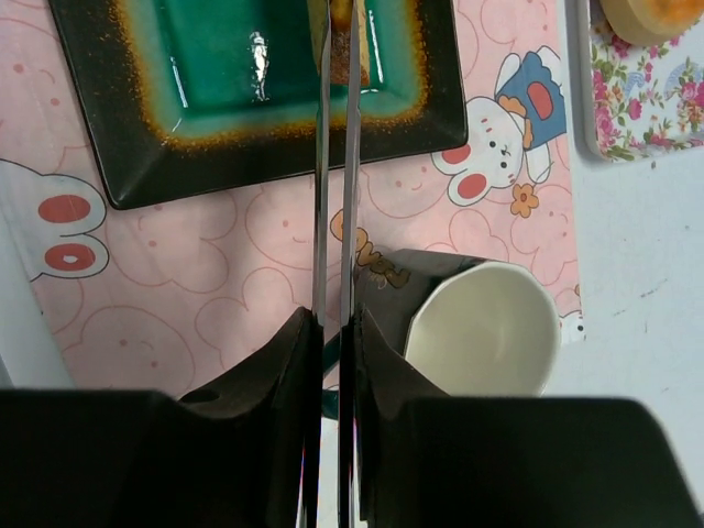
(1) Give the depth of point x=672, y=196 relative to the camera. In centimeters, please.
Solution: 36.8 centimeters
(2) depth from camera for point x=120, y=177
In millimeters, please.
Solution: 212 millimeters
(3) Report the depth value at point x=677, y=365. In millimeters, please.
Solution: 409 millimeters
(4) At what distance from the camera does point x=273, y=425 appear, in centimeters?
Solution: 6.5 centimeters
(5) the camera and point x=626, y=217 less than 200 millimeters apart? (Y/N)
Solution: N
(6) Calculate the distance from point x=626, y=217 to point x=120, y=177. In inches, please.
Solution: 14.7 inches
